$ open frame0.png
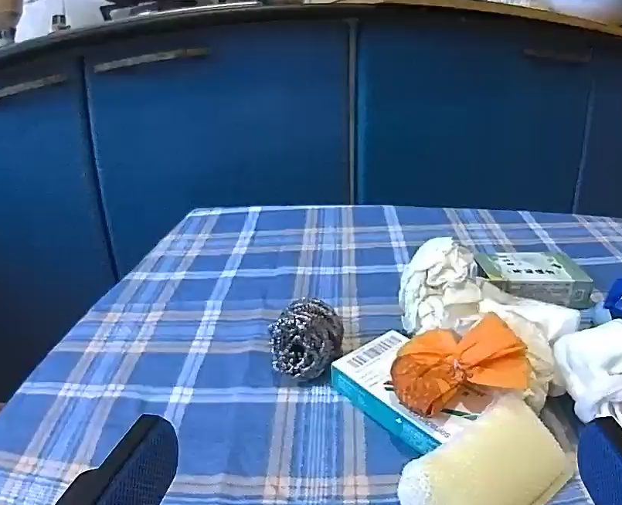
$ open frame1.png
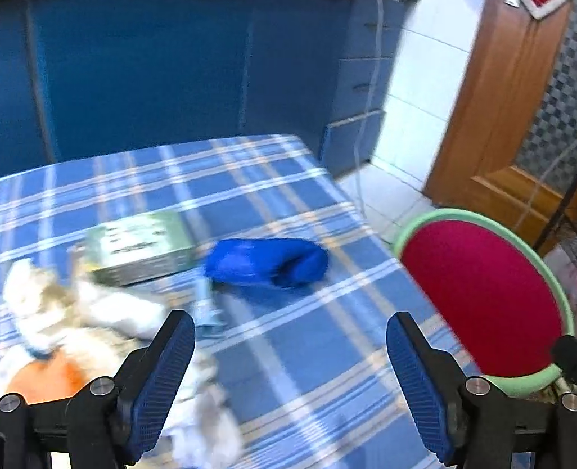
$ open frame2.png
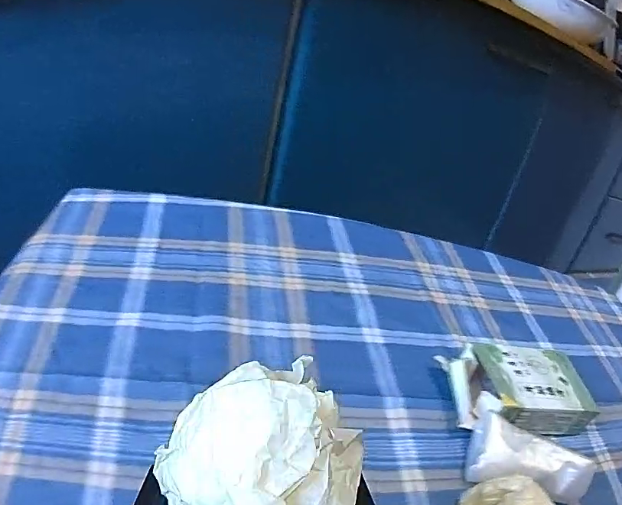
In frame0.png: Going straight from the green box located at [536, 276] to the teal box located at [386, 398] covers 15.6 cm.
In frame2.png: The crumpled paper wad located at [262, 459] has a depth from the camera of 8.5 cm.
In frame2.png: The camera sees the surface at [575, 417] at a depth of 24.5 cm.
